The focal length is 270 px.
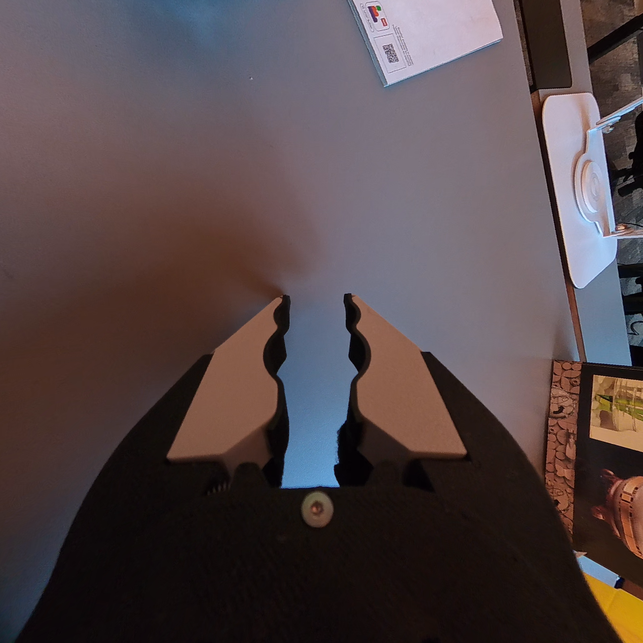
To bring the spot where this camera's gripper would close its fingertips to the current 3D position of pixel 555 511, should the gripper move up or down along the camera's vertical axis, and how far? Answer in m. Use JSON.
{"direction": "down", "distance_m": 0.051}

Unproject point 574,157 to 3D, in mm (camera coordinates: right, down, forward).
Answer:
(310, -200, 331)

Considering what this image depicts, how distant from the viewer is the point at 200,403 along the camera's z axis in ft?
0.249

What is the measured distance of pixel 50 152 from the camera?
0.108m

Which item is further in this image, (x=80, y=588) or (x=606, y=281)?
(x=606, y=281)

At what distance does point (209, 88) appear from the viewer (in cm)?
13.5

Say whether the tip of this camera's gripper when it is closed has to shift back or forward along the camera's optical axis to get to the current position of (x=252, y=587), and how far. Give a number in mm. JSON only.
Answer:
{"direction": "back", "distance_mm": 112}

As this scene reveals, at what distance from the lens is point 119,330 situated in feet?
0.389

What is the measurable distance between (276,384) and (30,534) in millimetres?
121

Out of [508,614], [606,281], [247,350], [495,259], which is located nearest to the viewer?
[508,614]

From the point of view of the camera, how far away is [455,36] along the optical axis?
0.739ft

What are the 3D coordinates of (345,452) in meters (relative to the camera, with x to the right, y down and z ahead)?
(0.015, 0.084, 0.173)

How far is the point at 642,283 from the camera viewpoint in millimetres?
1550

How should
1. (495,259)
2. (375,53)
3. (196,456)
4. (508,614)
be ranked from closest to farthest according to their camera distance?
(508,614) → (196,456) → (375,53) → (495,259)

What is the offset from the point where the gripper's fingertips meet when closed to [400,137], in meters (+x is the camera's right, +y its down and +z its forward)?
(0.059, -0.121, 0.044)

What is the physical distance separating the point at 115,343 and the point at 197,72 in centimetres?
13.6

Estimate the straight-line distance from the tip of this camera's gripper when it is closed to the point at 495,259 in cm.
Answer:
20.1

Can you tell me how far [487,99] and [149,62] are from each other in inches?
10.90

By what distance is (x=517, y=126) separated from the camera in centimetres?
27.3

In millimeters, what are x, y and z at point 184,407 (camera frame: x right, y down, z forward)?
(-38, 24, 75)

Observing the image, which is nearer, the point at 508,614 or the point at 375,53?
the point at 508,614

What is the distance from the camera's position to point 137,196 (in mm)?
122

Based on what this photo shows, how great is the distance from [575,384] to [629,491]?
98 millimetres

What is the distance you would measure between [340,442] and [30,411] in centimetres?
14.9

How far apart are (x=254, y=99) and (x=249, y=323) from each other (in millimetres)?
127

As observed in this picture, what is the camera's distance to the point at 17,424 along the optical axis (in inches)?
4.07

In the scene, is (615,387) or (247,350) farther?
(615,387)
